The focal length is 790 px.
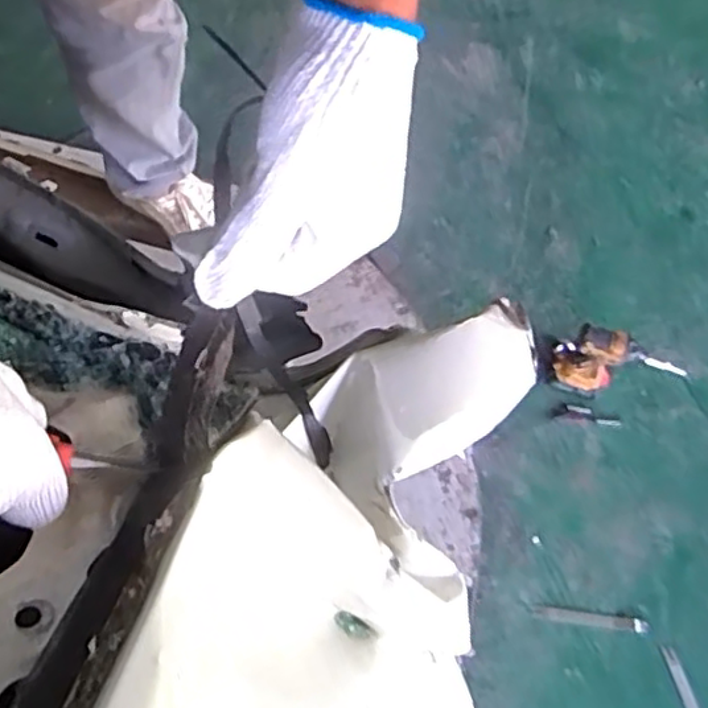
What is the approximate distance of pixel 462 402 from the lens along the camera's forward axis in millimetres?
502

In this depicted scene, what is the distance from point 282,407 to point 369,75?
20.7cm

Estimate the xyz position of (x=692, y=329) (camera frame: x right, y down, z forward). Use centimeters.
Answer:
(77.6, -5.8, 191.6)

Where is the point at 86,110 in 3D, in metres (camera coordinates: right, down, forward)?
(-0.303, -0.276, 0.867)

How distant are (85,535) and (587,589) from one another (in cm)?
151.7

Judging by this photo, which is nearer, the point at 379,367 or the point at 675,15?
the point at 379,367

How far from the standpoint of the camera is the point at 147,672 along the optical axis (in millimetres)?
271

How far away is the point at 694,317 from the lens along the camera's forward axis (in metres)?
1.919

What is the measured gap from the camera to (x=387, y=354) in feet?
1.629

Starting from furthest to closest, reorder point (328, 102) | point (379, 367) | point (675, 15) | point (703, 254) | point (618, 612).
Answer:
point (675, 15), point (703, 254), point (618, 612), point (379, 367), point (328, 102)

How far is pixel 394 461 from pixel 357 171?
7.16 inches

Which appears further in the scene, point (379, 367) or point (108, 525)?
point (379, 367)

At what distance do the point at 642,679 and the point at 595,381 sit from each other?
1.941 feet

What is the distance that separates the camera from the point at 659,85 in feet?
6.887

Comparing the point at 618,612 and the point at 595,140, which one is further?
the point at 595,140

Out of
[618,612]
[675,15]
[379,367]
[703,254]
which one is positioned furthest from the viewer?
[675,15]

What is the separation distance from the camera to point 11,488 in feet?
0.940

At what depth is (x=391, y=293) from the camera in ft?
5.648

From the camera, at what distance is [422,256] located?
6.223 feet

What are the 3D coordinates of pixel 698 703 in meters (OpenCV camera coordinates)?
(0.654, 0.669, 1.617)

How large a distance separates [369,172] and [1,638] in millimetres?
244

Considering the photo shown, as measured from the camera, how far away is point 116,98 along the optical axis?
0.804m

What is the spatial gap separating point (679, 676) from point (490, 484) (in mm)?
498
